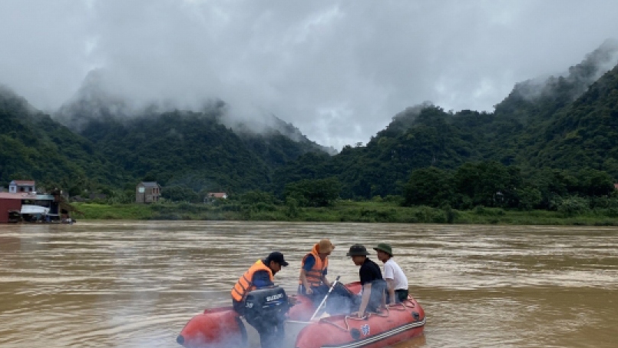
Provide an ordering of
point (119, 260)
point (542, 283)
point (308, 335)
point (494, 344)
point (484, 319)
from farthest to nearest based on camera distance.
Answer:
point (119, 260), point (542, 283), point (484, 319), point (494, 344), point (308, 335)

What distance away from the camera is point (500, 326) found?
10294 millimetres

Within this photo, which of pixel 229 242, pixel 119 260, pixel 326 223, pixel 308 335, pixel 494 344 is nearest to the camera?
pixel 308 335

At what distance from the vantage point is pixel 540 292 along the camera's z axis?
14395mm

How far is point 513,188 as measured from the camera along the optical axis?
212ft

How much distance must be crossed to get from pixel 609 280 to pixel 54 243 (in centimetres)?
2144

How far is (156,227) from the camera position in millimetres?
45638

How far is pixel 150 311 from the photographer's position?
1050 cm

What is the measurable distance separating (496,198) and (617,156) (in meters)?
21.2

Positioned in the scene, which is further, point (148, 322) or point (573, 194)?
point (573, 194)

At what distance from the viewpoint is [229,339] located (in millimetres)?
7546

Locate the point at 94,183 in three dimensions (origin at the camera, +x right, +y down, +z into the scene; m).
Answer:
(-27.04, 1.27, 76.62)

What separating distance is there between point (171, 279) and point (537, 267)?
1140 centimetres

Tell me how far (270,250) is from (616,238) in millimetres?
22496

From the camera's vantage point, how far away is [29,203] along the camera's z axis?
4911cm

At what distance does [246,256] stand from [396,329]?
13.9 m

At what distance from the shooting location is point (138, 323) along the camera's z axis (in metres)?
9.41

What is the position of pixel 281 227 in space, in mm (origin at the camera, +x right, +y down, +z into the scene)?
(-2180, 4163, 48231)

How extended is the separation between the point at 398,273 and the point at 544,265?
12.9 m

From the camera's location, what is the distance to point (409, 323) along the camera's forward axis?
8866 mm

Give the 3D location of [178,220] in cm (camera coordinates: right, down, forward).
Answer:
(-1268, 448, 5961)

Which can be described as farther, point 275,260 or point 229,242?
point 229,242

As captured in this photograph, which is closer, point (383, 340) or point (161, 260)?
point (383, 340)
